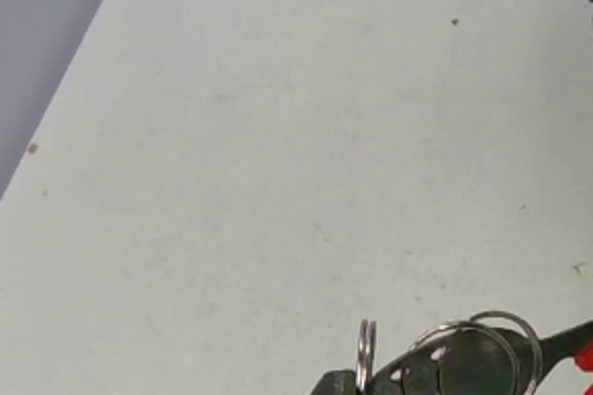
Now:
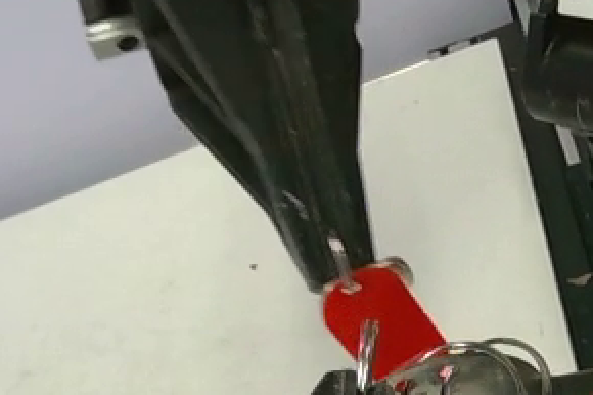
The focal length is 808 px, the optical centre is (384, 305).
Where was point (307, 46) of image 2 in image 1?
out of view
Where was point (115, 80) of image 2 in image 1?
out of view
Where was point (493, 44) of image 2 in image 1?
out of view
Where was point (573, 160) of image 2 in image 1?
out of view
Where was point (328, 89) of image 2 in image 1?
out of view
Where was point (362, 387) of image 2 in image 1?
on the gripper
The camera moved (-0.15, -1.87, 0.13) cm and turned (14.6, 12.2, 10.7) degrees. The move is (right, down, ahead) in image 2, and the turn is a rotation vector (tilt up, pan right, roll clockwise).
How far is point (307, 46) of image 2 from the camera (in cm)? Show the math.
In image 1: out of view, so can't triangulate
Depth ≈ 18.2 cm
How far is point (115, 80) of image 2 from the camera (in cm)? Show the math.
In image 1: out of view, so can't triangulate
Depth ≈ 80.9 cm
